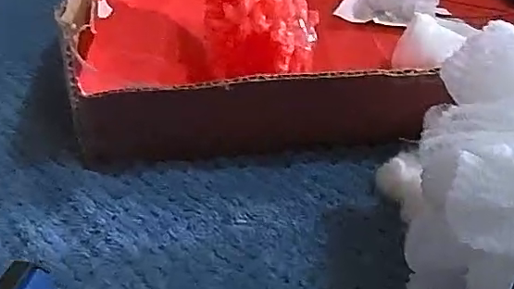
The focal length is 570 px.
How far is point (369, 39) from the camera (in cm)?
31.0
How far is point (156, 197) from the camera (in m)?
0.207
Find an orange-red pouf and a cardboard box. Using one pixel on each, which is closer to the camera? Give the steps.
Orange-red pouf: at (257, 9), depth ≈ 24.3 cm
Cardboard box: at (378, 97), depth ≈ 21.2 cm
Compare the depths: 21.2 < 24.3
Answer: cardboard box
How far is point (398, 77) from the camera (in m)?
0.204
